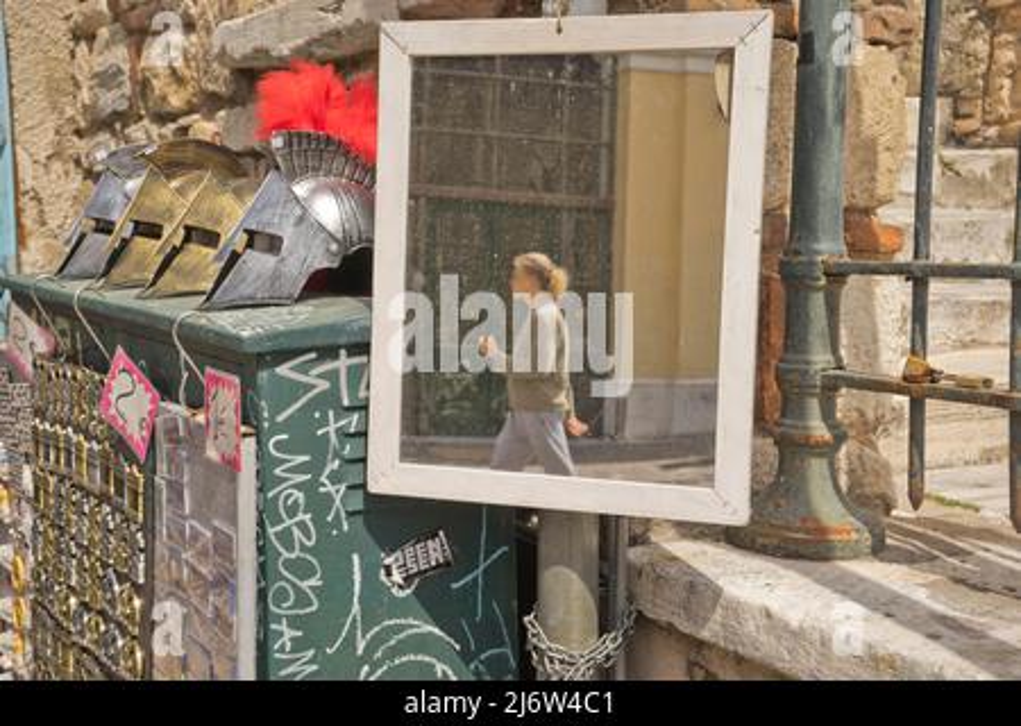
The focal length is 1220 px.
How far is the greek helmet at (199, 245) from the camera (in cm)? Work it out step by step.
Endpoints: (253, 178), (140, 296)
Physical size ~ 35.7 cm
Size in pixels = sqrt((253 - 140)**2 + (296 - 178)**2) = 163 px
Depth = focal length * physical size / size in pixels = 1220 * 35.7 / 163 = 267.2 cm
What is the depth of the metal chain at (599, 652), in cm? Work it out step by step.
Endpoints: (522, 622), (636, 617)
Physical size ~ 21.8 cm
Size in pixels = sqrt((636 - 522)**2 + (622 - 617)**2) = 114 px
Depth = focal length * physical size / size in pixels = 1220 * 21.8 / 114 = 233.3 cm
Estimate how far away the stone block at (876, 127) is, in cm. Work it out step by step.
Endpoints: (876, 46), (876, 209)
Physical size ~ 33.8 cm
Size in pixels = 209 - 46 = 163 px
Depth = focal length * physical size / size in pixels = 1220 * 33.8 / 163 = 253.0 cm
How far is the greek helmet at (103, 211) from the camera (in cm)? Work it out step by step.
Endpoints: (133, 144), (76, 279)
Physical size ~ 39.7 cm
Size in pixels = sqrt((133 - 76)**2 + (279 - 144)**2) = 147 px
Depth = focal length * physical size / size in pixels = 1220 * 39.7 / 147 = 329.5 cm
